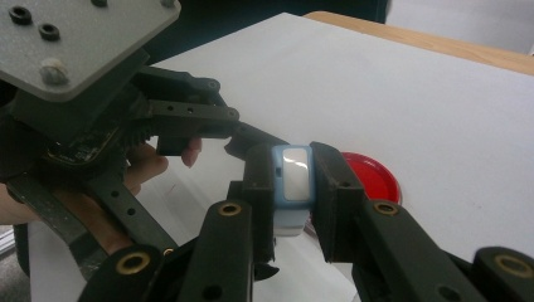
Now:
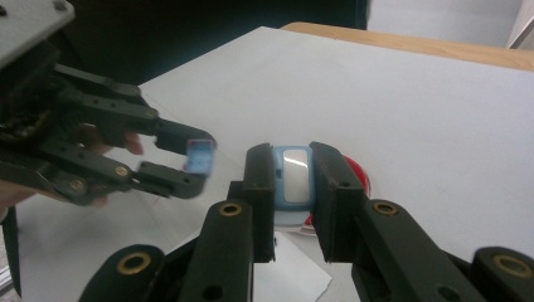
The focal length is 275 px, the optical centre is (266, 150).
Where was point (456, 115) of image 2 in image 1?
[492, 126]
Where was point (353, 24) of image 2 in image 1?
[373, 18]
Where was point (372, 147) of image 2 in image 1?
[401, 153]
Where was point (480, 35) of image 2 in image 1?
[502, 40]
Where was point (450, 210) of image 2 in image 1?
[486, 229]
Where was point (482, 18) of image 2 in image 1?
[507, 22]
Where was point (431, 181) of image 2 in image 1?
[465, 196]
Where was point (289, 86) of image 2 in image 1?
[312, 79]
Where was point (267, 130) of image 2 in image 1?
[289, 124]
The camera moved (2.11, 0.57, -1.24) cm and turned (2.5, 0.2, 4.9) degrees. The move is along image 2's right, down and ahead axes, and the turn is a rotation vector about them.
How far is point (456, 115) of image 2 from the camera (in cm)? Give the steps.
Same point in image 1: (492, 126)
Lens distortion: small
Without the rotation = (492, 126) rotated by (-2.5, -0.2, -4.9) degrees = (487, 119)
Parallax in x = 487 - 456 = 31 px
Pixels from centre = 487 - 266 = 221 px
Depth = (focal length * move right - pixels from centre * move ahead) / parallax = (275 * 2.11 - 221 * (-1.24)) / 31 = (580.25 - (-274.04)) / 31 = 854.29 / 31 = 27.6 cm
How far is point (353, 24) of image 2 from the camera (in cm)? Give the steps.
Same point in image 1: (373, 18)
Lens distortion: small
Without the rotation = (373, 18) rotated by (-2.5, -0.2, -4.9) degrees = (359, 24)
Parallax in x = 359 - 353 = 6 px, too small to triangulate
Estimated depth: about 125.1 cm
